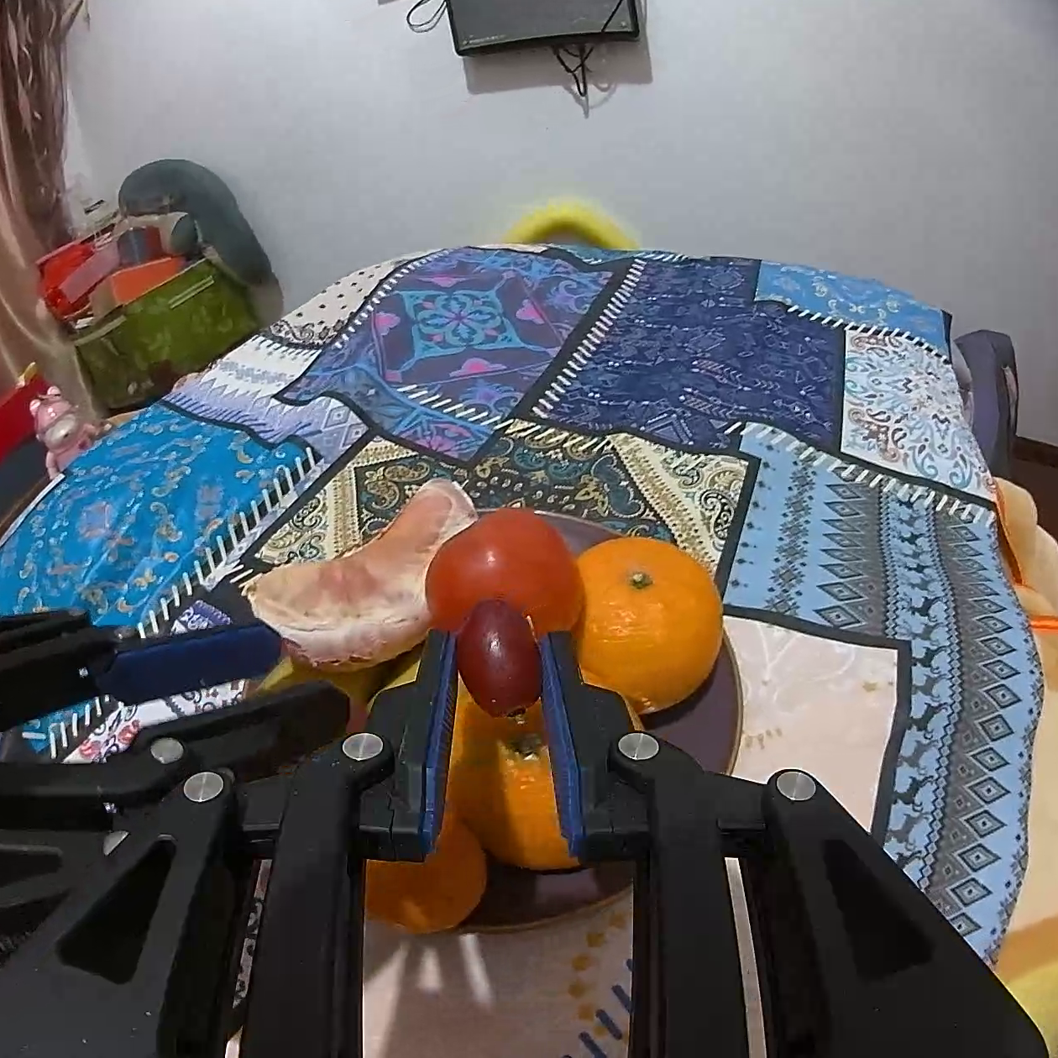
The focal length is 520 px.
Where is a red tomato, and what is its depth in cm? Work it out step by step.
Position in the image: (514, 555)
Edges: (430, 566), (579, 576)
Span in the image = √((579 − 430)² + (576 − 566)²) = 149 px
Actual span ≈ 4.5 cm
Depth = focal length × actual span / span in the image = 520 × 4.5 / 149 = 15.7 cm
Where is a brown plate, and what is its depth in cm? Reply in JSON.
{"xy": [705, 722], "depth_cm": 16.6}
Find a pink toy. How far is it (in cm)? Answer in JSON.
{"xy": [61, 430], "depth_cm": 66.9}
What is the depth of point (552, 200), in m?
1.026
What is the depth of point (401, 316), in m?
0.400
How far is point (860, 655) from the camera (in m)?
0.176
